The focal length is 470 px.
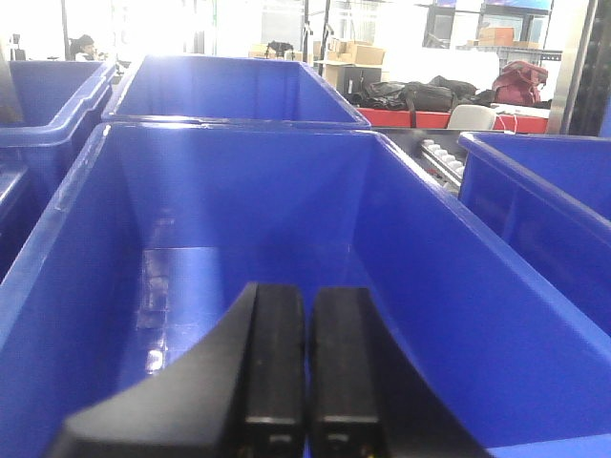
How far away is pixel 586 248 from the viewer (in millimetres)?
430

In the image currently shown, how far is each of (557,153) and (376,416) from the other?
715 mm

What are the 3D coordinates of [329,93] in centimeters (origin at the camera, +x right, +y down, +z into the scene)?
(6.4, -18.8, 78.0)

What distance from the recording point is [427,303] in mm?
460

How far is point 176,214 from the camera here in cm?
59.6

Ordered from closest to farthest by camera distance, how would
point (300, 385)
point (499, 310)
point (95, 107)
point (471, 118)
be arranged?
1. point (300, 385)
2. point (499, 310)
3. point (95, 107)
4. point (471, 118)

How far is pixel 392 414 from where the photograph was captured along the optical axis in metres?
0.071

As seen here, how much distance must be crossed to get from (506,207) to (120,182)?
0.445 m

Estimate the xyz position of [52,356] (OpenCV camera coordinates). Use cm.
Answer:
(-15.4, 9.7, 30.8)

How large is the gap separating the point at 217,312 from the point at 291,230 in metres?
0.167

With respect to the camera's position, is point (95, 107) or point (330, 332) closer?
point (330, 332)

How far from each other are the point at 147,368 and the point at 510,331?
0.313 m

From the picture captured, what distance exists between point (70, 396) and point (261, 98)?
2.500ft

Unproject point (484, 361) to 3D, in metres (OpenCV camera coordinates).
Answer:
(0.153, 0.122, 0.375)

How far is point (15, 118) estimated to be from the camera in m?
0.658

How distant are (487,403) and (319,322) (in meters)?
0.335

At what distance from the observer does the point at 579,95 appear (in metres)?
0.998

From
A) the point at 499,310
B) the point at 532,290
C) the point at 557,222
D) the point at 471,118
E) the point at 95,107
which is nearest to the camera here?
the point at 532,290

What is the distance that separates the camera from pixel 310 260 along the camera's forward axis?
0.623 m

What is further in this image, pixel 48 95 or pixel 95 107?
pixel 48 95

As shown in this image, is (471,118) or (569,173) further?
(471,118)

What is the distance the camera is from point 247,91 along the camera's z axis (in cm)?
99.5

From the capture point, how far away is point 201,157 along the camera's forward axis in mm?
572
